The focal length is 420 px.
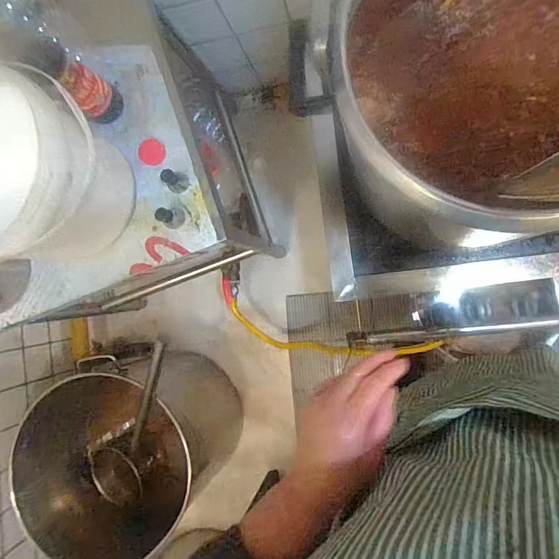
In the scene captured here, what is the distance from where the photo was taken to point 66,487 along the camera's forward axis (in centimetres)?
126.5

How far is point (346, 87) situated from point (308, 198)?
95.1 centimetres

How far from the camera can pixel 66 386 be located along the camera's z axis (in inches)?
48.34

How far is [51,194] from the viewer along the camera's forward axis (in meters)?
0.496

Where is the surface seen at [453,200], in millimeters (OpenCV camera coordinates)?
(199, -90, 461)

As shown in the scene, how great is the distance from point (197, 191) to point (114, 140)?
0.160 m

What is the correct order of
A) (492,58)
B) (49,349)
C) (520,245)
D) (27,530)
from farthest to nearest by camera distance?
(49,349) > (27,530) > (520,245) > (492,58)

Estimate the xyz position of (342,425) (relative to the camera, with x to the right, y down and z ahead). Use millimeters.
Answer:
(55, 124, 362)

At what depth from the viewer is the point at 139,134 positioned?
0.682 metres

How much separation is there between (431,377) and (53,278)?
958 millimetres

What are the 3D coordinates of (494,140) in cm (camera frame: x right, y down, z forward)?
(28.4, -18.3, 52.7)

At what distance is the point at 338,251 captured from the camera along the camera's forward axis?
94.5 centimetres

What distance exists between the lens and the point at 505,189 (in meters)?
0.412

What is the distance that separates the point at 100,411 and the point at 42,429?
17.9 centimetres

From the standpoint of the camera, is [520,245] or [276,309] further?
[276,309]

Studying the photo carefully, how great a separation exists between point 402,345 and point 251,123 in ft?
2.765

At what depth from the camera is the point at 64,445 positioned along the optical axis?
1.244 metres

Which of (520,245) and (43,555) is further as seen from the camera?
(43,555)

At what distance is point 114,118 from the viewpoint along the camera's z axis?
67.4 cm

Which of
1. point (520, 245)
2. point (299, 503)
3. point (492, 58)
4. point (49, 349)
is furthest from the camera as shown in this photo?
point (49, 349)

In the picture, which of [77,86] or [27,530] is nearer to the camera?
[77,86]

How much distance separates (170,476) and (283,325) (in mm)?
583

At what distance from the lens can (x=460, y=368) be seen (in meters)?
1.151
